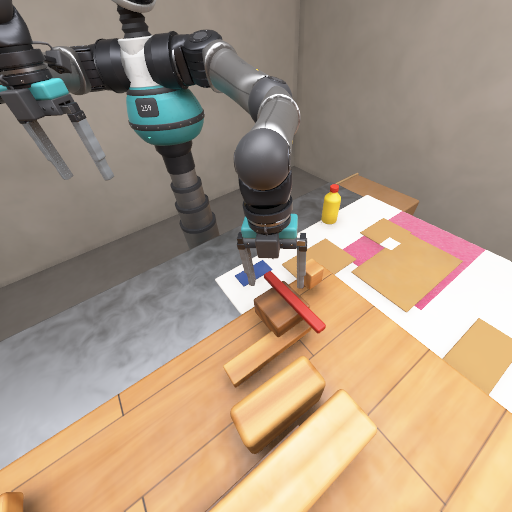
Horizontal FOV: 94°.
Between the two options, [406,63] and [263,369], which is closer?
[263,369]

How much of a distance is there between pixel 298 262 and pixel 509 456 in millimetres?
403

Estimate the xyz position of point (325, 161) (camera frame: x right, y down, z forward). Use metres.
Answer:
(0.694, -0.944, 2.359)

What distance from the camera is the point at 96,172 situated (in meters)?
1.701

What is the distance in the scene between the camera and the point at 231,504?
25.1 cm

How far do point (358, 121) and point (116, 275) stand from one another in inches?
87.76

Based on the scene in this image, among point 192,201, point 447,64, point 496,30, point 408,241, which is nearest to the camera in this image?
point 408,241

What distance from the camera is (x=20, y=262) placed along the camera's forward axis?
1742 mm

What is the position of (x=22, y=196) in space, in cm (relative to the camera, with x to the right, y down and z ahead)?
(-152.5, -38.9, 154.3)

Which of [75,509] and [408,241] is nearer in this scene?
[75,509]

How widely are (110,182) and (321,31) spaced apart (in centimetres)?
198.2

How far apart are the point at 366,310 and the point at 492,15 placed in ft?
5.424

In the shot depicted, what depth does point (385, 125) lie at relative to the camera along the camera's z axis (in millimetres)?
1739

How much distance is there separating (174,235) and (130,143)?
2.449 feet

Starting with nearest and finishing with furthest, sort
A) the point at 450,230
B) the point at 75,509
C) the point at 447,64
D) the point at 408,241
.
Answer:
1. the point at 75,509
2. the point at 408,241
3. the point at 447,64
4. the point at 450,230

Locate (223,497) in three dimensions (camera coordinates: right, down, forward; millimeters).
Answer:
(-38, 279, 273)

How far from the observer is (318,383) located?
1.115ft

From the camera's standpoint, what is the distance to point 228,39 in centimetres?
171.1

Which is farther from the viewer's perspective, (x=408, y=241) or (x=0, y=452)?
(x=408, y=241)

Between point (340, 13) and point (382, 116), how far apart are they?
0.755 meters

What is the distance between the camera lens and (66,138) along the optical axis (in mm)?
1508

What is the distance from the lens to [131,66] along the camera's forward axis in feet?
2.028

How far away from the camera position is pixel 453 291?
0.584 meters
